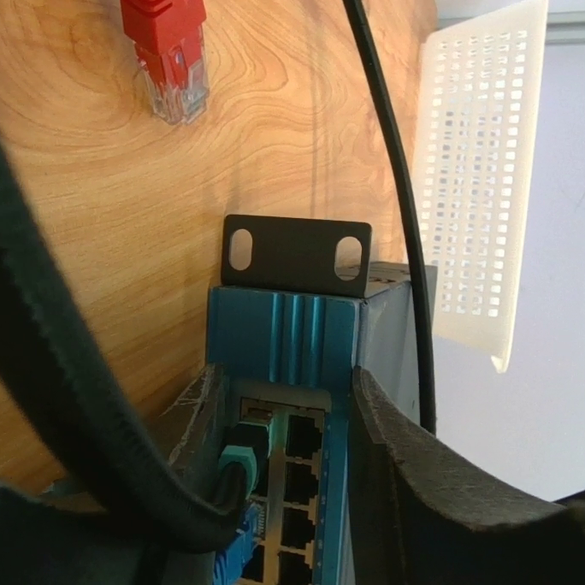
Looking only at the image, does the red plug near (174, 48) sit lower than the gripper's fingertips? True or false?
False.

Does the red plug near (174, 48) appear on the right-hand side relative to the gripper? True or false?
False.

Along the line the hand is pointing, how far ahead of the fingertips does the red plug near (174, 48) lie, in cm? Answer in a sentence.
To be level with the red plug near (174, 48), the gripper must still advance 2.3 centimeters.

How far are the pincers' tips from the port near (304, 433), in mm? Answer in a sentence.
The gap between the jaw tips and the port near (304, 433) is about 14 millimeters.

